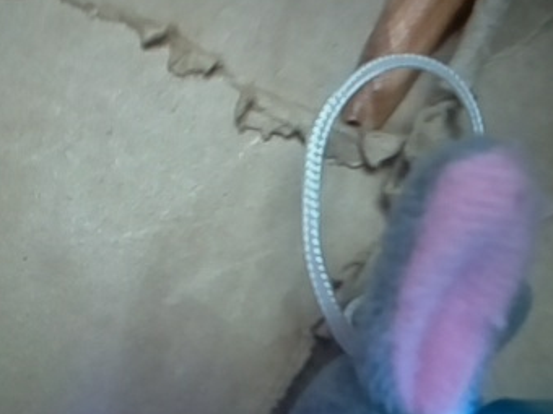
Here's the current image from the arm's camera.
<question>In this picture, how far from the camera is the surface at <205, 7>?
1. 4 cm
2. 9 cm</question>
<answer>2</answer>
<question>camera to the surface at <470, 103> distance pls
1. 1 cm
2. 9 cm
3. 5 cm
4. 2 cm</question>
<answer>2</answer>
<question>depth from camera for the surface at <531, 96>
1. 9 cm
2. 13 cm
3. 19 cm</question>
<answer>1</answer>
